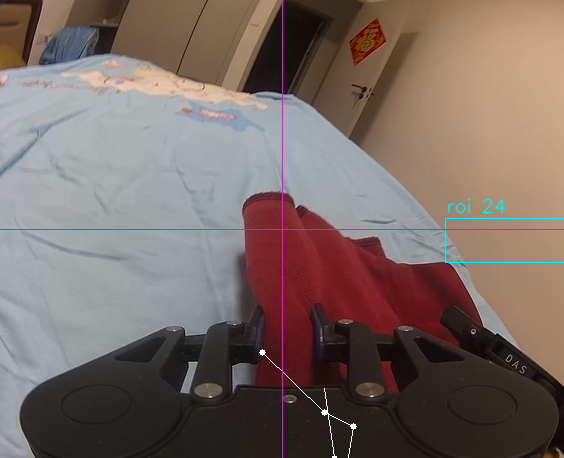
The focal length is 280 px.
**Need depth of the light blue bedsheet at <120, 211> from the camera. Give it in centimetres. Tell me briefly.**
About 24.7 cm.

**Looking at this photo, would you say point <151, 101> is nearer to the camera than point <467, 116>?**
yes

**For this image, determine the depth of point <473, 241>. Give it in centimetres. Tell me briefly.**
132.1 cm, roughly.

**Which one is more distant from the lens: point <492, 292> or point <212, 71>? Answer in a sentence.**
It's point <212, 71>.

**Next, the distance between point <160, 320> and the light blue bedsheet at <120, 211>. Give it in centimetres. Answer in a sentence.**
I get 13.4 cm.

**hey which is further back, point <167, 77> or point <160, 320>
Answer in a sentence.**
Point <167, 77> is further away.

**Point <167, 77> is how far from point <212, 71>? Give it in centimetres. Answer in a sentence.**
It comes to 140.5 cm.

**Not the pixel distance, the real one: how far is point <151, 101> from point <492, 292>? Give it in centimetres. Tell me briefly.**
About 171.3 cm apart.

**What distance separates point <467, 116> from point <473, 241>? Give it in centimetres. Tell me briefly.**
Roughly 84.3 cm in a straight line.

